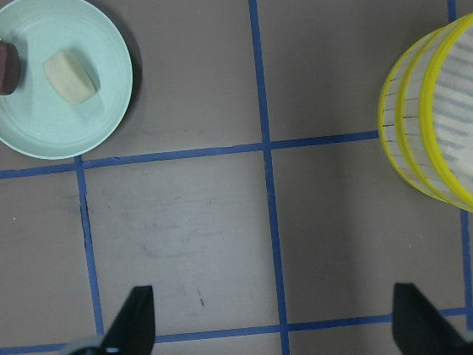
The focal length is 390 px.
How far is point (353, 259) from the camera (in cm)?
49.9
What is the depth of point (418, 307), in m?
0.126
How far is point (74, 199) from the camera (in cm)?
50.3
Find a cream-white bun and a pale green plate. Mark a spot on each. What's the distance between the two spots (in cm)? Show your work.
Cream-white bun: at (69, 79), depth ≈ 45.4 cm
Pale green plate: at (52, 132), depth ≈ 49.5 cm
Gap across the image ≈ 7.2 cm
Depth gap = 49.5 - 45.4 = 4.1 cm
Distance = sqrt(gap across the image^2 + depth gap^2) = sqrt(7.2^2 + 4.1^2) = 8.3 cm
